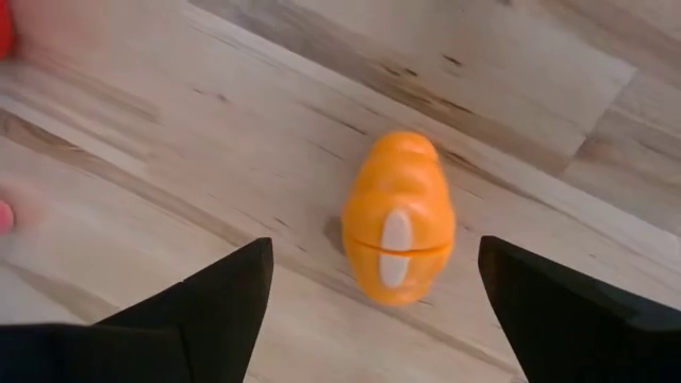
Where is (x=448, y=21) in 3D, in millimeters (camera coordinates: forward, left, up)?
(122, -36, 61)

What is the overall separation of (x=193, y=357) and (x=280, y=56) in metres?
0.11

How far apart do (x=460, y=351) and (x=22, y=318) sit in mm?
284

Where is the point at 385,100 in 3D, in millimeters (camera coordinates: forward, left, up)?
(136, -15, 36)

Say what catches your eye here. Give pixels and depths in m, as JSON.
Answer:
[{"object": "fruit", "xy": [399, 217], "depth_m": 0.119}]

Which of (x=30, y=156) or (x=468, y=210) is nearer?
(x=468, y=210)

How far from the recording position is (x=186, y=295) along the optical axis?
0.07m

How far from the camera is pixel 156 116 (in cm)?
15.9

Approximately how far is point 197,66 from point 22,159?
12.3 cm

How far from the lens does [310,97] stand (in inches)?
5.56

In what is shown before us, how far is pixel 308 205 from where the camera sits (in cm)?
15.9

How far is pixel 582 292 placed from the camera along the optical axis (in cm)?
6.8

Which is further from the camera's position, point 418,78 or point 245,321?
point 418,78

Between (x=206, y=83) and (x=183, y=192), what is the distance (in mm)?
56

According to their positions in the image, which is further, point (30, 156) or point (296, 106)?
point (30, 156)

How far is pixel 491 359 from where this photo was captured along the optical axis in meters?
0.17

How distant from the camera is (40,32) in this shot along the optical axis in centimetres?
15.6

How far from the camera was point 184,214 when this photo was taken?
0.574ft
